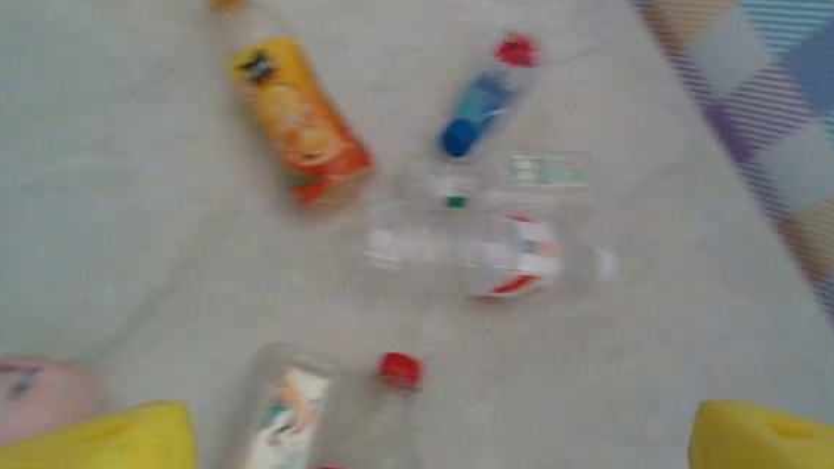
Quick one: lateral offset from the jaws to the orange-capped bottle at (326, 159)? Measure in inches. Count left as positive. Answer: 3.1
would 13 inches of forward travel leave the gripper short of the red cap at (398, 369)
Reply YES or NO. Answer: NO
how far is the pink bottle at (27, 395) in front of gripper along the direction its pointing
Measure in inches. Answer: 5.9
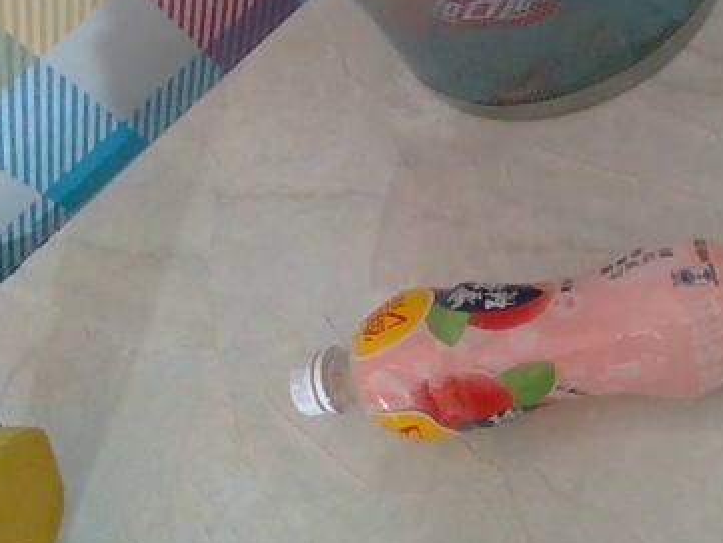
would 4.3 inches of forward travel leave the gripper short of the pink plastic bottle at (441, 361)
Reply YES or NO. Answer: YES
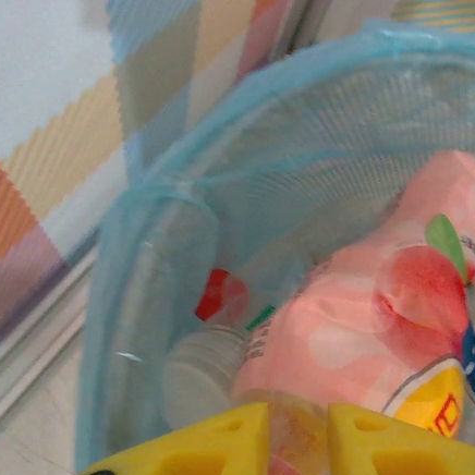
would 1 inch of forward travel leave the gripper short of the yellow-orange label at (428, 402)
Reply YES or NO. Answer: NO
